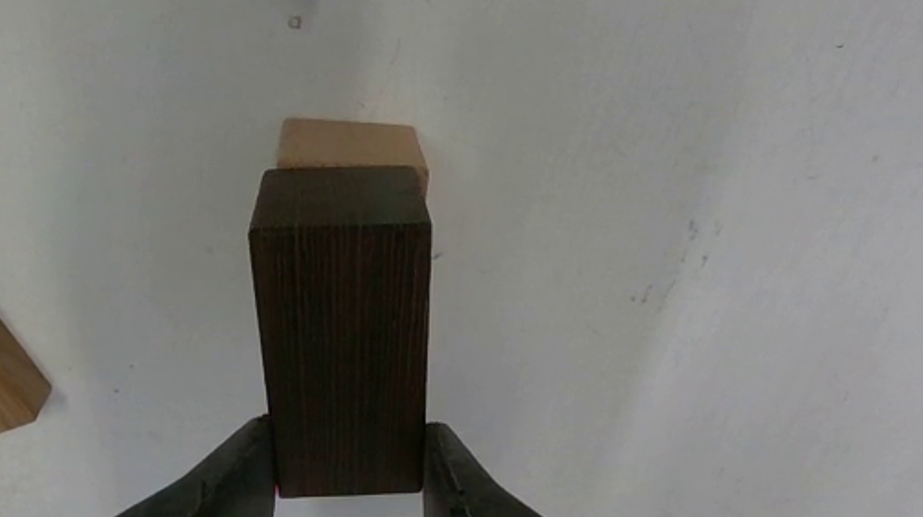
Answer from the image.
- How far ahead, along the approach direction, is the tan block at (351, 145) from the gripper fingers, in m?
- 0.047 meters.
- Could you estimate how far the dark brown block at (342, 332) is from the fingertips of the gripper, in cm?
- 3.1 centimeters.
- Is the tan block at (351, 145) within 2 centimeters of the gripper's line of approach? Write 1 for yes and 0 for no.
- 0
